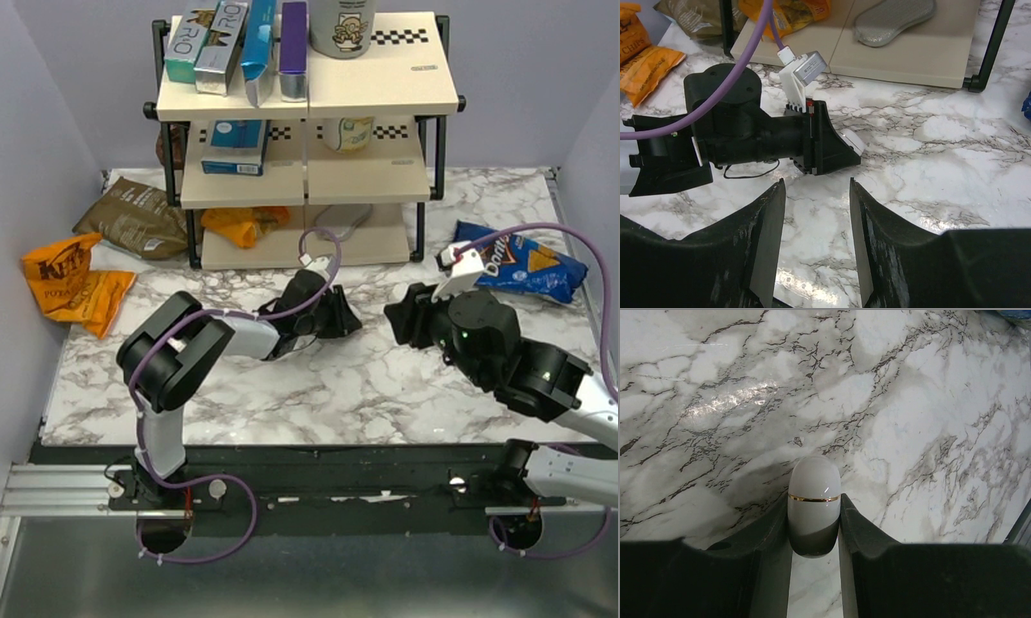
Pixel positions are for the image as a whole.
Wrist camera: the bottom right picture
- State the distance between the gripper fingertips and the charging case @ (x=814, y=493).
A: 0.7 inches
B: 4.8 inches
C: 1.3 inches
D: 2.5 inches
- C
